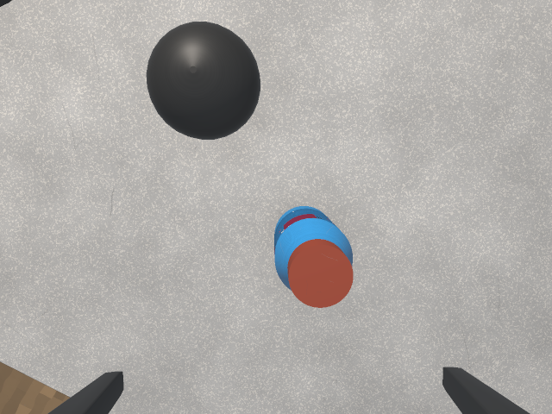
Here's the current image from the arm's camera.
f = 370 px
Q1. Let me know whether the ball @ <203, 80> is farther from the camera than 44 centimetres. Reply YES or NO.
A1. NO

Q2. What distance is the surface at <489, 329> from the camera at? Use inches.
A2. 10.9 inches or so.

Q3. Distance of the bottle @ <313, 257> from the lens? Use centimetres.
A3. Depth: 16.9 centimetres.

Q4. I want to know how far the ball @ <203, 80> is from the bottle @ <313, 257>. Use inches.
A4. I'd say 4.2 inches.

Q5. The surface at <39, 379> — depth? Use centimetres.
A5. Depth: 27.9 centimetres.

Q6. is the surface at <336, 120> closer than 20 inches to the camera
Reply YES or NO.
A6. YES

